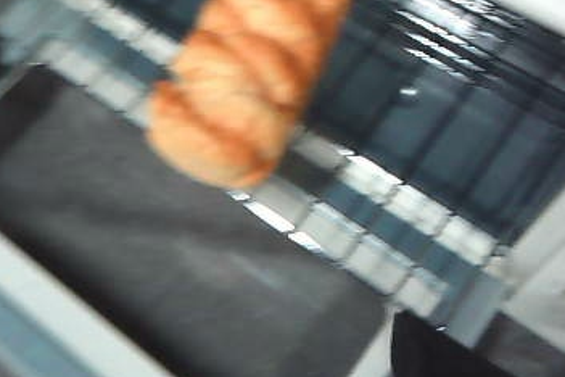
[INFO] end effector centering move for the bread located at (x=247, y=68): Right: 26 mm; up: 5 mm.
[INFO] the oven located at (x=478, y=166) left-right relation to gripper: Right.
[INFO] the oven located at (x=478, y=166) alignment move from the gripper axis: Right: 151 mm; down: 62 mm.
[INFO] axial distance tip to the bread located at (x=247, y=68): 169 mm.
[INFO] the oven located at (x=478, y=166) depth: 367 mm.
